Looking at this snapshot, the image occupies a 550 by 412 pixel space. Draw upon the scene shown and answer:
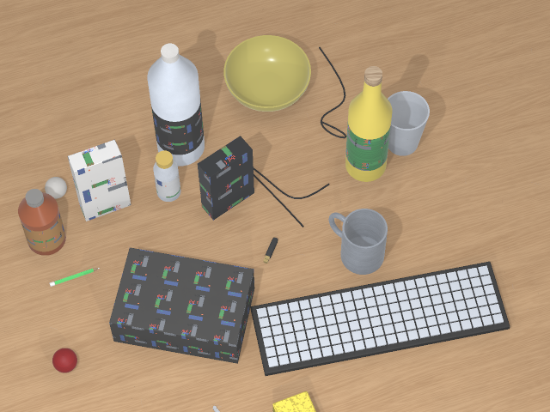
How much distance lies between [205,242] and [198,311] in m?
0.191

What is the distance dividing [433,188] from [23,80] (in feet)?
2.647

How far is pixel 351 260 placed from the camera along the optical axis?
8.846ft

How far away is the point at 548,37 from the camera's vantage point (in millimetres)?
2972

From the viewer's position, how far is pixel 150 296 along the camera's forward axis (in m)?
2.622

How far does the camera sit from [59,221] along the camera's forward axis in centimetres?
269.8

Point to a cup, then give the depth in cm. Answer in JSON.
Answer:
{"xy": [406, 122], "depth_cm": 285.1}

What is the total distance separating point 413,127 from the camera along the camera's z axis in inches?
112.23

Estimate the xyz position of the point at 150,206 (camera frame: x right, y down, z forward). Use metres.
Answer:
(-0.226, 0.001, 2.799)

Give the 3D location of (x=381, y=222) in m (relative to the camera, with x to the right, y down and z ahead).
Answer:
(0.185, 0.029, 2.683)

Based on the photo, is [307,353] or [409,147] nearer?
[307,353]

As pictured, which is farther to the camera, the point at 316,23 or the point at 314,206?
the point at 316,23

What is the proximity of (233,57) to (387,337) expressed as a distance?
2.070 ft

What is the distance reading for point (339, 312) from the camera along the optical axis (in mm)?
2679

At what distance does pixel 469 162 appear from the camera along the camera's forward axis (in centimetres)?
283.8

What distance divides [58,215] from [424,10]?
33.21 inches

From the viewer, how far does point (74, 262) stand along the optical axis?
2.746 m
